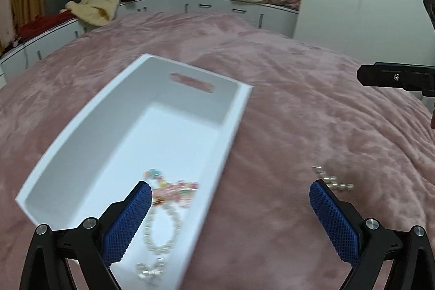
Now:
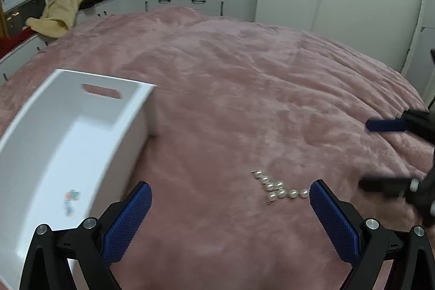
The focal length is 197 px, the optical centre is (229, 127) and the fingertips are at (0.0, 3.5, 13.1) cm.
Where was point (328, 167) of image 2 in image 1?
[365, 170]
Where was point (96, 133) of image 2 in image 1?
[177, 121]
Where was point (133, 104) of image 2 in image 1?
[239, 100]
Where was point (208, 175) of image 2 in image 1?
[281, 166]
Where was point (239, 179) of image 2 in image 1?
[304, 171]
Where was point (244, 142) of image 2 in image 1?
[305, 144]
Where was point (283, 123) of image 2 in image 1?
[332, 133]
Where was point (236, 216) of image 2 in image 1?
[303, 200]
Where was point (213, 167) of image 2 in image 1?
[285, 160]
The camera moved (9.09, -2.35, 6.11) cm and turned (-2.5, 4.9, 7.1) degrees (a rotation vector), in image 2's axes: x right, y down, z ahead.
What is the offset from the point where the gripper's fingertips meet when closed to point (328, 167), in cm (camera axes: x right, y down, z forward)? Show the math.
Match in image 1: (365, 170)
Lens distortion: too large to triangulate
Estimated depth ≈ 27.0 cm
Right of the camera ≈ 15.2 cm
Down from the camera ≈ 6.1 cm
Offset = (right, down, depth) − fingertips = (15.2, 6.1, 27.0) − (0.0, 3.5, 13.1) = (15.2, 2.6, 13.9) cm
Between the fingers? no
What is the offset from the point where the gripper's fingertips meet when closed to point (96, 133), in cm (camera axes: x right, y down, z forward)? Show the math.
Match in image 1: (177, 121)
Lens distortion: too large to triangulate
Estimated depth ≈ 27.2 cm
Right of the camera ≈ -22.0 cm
Down from the camera ≈ 1.0 cm
Offset = (right, down, depth) − fingertips = (-22.0, 1.0, 27.2) − (0.0, 3.5, 13.1) = (-22.0, -2.5, 14.1) cm
Between the fingers? no
